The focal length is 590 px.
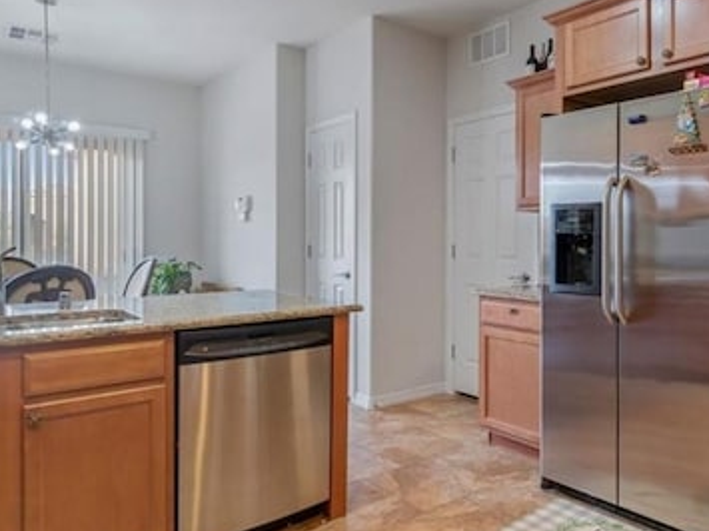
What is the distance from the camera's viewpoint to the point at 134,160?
609 cm

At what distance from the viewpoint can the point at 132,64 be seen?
5678 millimetres

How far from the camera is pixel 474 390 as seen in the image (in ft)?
14.3

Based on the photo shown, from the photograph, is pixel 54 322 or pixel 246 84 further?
pixel 246 84

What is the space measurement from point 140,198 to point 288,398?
4.28m

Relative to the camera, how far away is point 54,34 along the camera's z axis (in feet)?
16.1

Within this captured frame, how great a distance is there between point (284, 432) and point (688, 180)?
6.08ft

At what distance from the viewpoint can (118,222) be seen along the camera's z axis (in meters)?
6.03

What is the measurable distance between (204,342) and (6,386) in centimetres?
59

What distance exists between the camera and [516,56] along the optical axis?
3.96m

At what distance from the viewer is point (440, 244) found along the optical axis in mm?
4537

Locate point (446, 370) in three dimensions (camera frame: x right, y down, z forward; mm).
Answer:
(730, 808, 4588)

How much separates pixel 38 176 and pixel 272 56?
2405 millimetres

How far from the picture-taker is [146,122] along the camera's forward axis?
242 inches

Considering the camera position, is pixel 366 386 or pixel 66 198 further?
pixel 66 198

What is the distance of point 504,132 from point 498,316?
4.71 feet

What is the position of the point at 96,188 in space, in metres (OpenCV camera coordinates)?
(-2.38, -0.74, 5.93)

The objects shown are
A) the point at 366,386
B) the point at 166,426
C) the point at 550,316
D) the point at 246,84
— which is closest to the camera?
the point at 166,426

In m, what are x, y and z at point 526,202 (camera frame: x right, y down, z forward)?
(1.05, -0.38, 3.48)

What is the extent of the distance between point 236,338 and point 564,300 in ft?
4.69

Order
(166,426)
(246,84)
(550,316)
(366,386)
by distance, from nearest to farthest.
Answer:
(166,426), (550,316), (366,386), (246,84)

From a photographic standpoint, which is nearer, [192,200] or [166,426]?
[166,426]

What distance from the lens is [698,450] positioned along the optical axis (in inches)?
84.9
